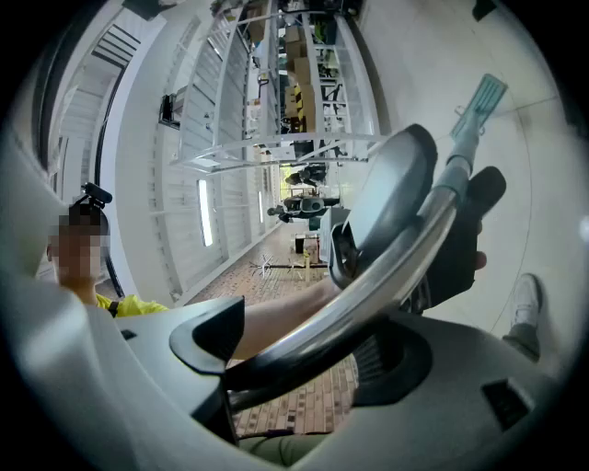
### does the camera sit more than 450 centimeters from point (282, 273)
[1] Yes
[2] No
2

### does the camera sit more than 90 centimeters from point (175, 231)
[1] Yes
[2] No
1

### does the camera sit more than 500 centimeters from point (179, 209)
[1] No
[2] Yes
1

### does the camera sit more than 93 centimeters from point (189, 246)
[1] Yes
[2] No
1

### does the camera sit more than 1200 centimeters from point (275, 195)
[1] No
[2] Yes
1

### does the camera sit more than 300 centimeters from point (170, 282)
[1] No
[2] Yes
1

